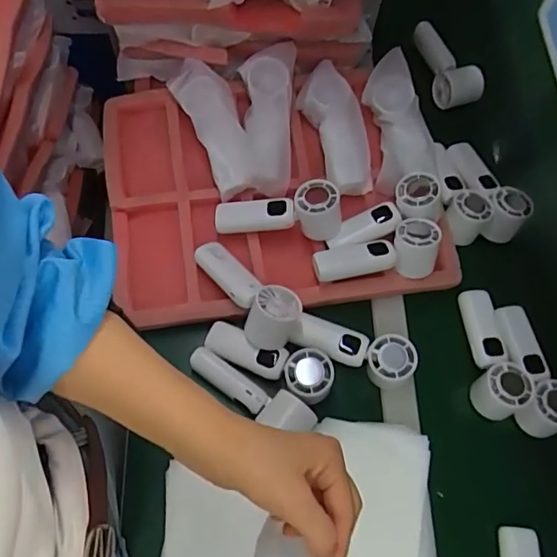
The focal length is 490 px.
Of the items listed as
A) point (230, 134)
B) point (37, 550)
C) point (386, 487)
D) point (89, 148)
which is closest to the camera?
point (37, 550)

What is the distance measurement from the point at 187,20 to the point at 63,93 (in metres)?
0.310

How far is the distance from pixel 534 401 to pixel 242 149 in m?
0.463

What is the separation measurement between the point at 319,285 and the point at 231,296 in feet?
0.367

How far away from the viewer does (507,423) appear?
599 mm

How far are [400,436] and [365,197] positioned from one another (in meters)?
0.309

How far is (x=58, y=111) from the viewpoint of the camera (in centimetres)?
82.3

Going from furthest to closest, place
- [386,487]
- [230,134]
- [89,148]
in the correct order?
[89,148], [230,134], [386,487]

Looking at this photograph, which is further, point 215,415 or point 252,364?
point 252,364

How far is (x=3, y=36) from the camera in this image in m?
0.659

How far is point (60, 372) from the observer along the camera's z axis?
1.040 ft

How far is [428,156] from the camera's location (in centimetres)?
66.5

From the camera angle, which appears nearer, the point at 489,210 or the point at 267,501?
the point at 267,501

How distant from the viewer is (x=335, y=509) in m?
0.328

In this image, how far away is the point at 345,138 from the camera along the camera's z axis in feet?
2.284

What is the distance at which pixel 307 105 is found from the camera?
2.232 feet

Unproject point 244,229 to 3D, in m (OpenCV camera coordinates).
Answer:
(-0.043, -0.062, 0.617)

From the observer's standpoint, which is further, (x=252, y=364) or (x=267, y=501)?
(x=252, y=364)

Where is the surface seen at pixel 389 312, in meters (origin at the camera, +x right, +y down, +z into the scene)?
(0.146, 0.044, 0.652)

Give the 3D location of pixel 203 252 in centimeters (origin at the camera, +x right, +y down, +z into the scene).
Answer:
(-9.2, -3.2, 60.4)

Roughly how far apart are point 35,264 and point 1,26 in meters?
0.543

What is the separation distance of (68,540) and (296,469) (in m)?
0.164

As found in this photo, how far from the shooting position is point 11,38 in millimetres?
667
